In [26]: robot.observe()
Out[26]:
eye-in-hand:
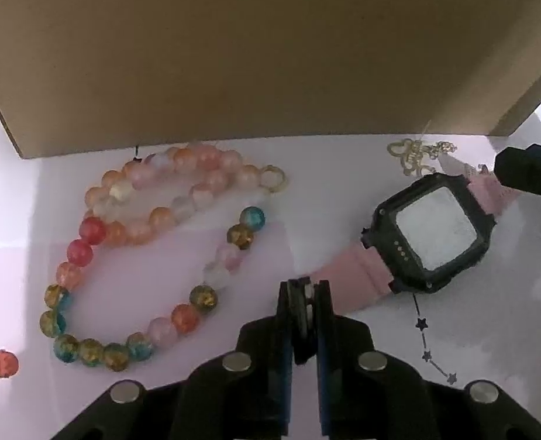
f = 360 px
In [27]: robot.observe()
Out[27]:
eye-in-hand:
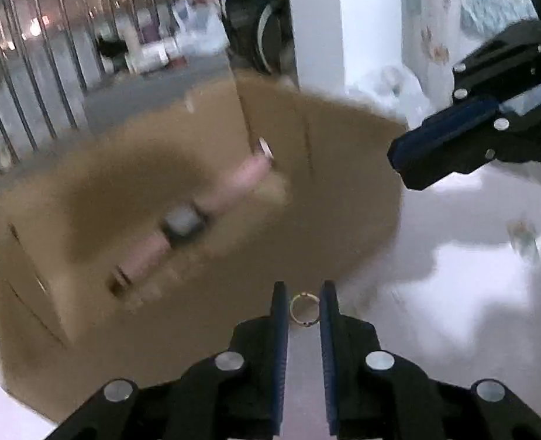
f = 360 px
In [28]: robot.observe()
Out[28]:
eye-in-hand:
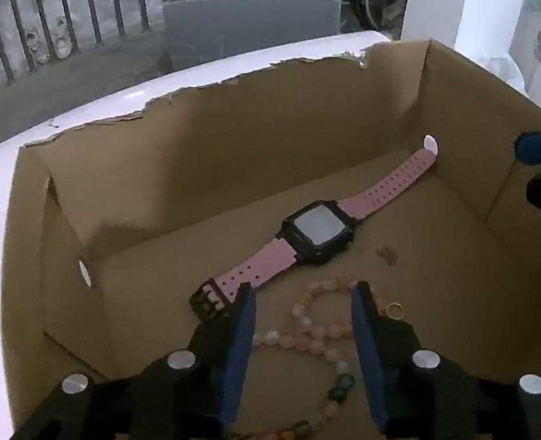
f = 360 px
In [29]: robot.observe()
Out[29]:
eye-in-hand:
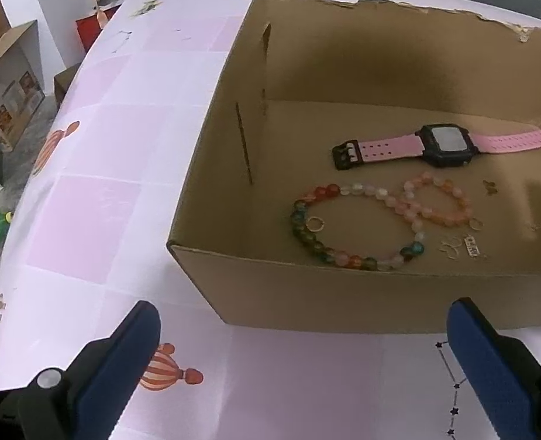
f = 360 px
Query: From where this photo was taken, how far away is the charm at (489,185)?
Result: 25.4 cm
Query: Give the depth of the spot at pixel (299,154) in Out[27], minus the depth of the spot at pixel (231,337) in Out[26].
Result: 23.2 cm
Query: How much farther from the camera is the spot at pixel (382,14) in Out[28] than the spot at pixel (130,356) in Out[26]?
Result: 132.3 cm
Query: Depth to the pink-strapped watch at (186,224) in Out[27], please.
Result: 32.7 cm
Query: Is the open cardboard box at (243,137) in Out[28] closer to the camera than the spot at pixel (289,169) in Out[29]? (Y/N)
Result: Y
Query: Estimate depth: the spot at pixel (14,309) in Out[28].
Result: 9.8 cm
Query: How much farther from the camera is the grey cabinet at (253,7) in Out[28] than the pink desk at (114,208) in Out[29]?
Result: 62.7 cm
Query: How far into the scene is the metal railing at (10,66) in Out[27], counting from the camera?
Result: 150.1 cm
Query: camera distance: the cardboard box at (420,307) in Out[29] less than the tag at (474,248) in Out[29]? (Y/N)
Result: Y
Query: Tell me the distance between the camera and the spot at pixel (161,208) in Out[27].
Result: 36.8 cm
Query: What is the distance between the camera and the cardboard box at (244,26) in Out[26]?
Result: 10.7 cm
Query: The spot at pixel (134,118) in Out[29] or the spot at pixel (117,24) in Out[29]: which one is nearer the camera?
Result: the spot at pixel (134,118) in Out[29]
